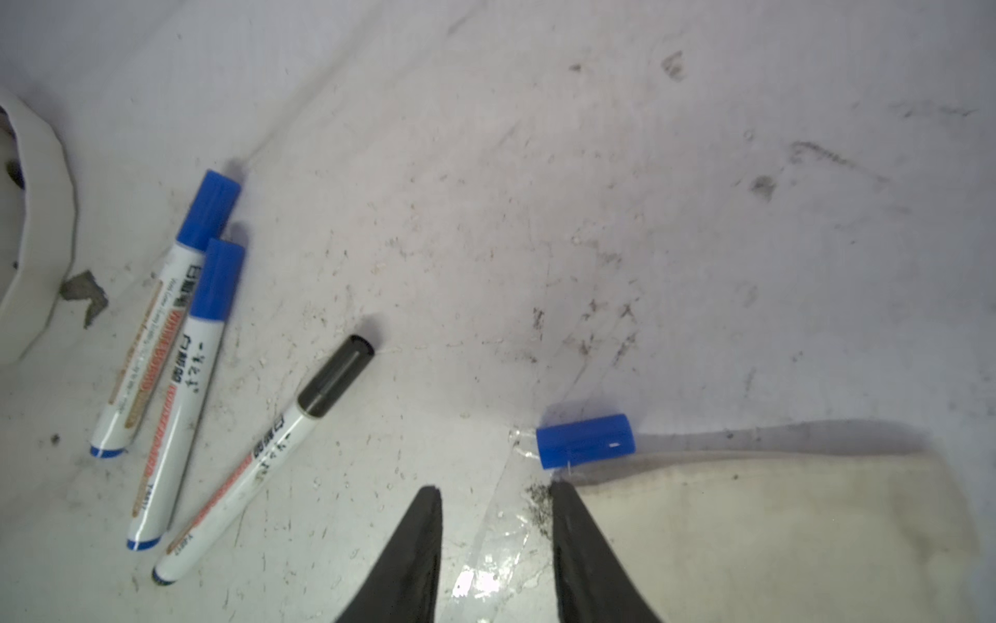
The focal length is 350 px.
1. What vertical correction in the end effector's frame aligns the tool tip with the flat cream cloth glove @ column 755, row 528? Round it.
The gripper's vertical error to the flat cream cloth glove @ column 755, row 528, expressed in its own frame, is 3cm down.
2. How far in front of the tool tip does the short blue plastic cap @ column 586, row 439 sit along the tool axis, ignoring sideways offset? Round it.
The short blue plastic cap @ column 586, row 439 is 3cm ahead.
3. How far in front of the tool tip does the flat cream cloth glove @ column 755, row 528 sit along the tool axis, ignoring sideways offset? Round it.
The flat cream cloth glove @ column 755, row 528 is 1cm ahead.
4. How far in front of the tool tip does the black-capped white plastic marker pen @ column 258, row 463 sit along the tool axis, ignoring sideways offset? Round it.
The black-capped white plastic marker pen @ column 258, row 463 is 4cm ahead.
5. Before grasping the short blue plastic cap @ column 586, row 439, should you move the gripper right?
Yep
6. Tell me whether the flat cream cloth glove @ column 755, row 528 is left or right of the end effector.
Right!
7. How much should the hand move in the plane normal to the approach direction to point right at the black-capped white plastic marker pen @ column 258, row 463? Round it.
The in-plane displacement from the gripper axis to the black-capped white plastic marker pen @ column 258, row 463 amounts to 10cm to the left and 4cm down.
